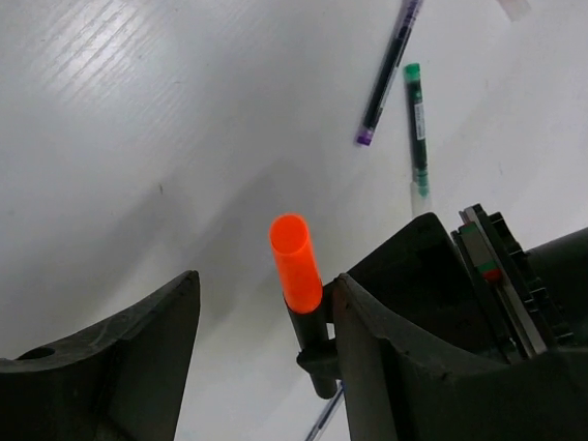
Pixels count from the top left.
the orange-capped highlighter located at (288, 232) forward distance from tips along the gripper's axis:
1.4 cm
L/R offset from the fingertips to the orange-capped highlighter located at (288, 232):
0.9 cm to the right
